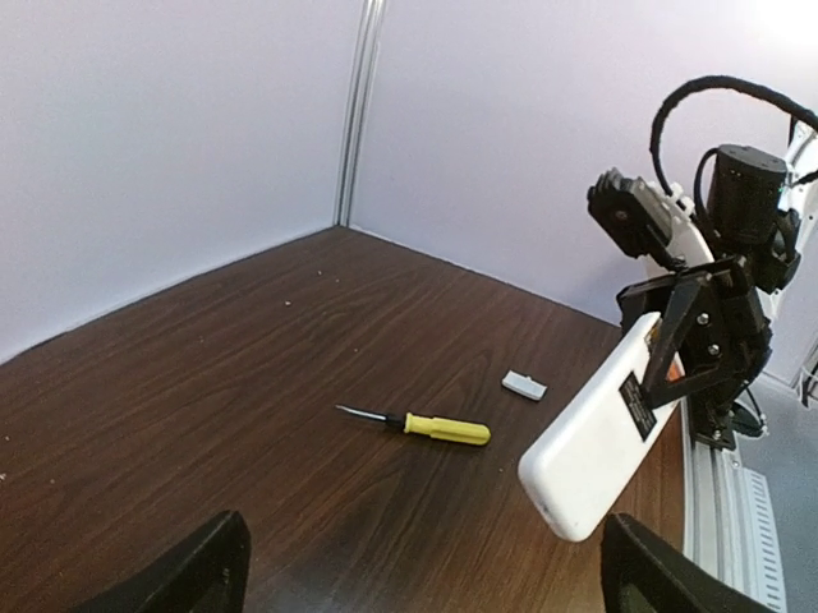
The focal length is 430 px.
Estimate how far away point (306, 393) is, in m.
0.421
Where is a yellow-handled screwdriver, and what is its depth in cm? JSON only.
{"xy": [467, 433], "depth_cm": 39.3}
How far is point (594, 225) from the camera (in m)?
0.700
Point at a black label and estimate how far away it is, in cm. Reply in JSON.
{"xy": [643, 415], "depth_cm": 19.9}
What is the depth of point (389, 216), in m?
0.899
